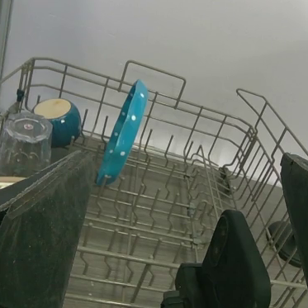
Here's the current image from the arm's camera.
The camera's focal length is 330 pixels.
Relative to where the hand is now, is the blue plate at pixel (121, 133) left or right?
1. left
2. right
1
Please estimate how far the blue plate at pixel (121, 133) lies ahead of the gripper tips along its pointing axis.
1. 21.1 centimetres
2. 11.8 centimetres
1
